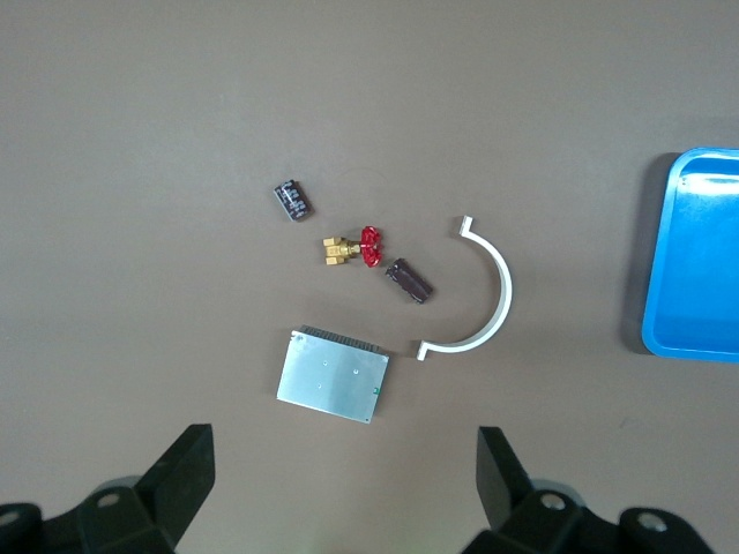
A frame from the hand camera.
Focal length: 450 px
Determine whether the spot at column 492, row 39 or the spot at column 371, row 429 is closer to the camera.
A. the spot at column 371, row 429
B. the spot at column 492, row 39
Answer:
B. the spot at column 492, row 39
Please give distance of the dark brown capacitor located at column 407, row 281 from the spot at column 601, row 203.
A. 271 millimeters
B. 129 millimeters
Answer:
A. 271 millimeters
Which is the far one, the spot at column 662, row 480 or the spot at column 633, row 525?
A. the spot at column 633, row 525
B. the spot at column 662, row 480
Answer:
B. the spot at column 662, row 480
the camera and the dark brown capacitor located at column 407, row 281 more than 300 millimeters apart?
A. Yes
B. No
Answer:
A. Yes
Next, the distance between the spot at column 601, row 127 and the spot at column 72, row 120.
A. 354 millimeters
B. 685 millimeters
C. 183 millimeters
D. 1326 millimeters
Answer:
B. 685 millimeters
